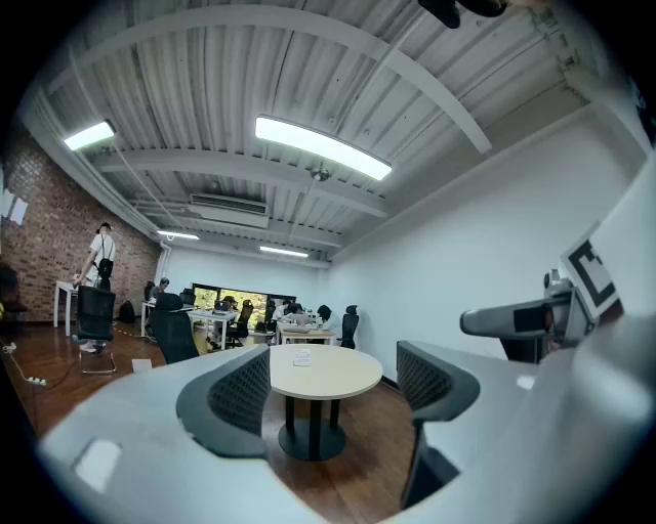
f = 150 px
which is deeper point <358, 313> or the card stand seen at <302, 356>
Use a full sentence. When point <358, 313> and the card stand seen at <302, 356> are compared by camera distance, the farther is point <358, 313>.
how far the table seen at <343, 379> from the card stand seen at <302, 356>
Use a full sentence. The vector from the table seen at <343, 379> to the card stand seen at <302, 356> has a length of 0.32m.
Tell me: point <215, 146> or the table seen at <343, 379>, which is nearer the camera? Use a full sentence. In the comparison between point <215, 146> and the table seen at <343, 379>, the closer to the camera is the table seen at <343, 379>.
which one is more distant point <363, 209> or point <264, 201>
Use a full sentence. Of the two, point <363, 209> and point <264, 201>, the farther is point <264, 201>.
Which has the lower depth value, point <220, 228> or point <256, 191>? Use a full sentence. Looking at point <220, 228> and point <256, 191>, what sits nearer the lens is point <256, 191>.
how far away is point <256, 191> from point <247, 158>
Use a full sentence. The segment joining point <247, 158> and point <256, 191> has a length of 0.79m.
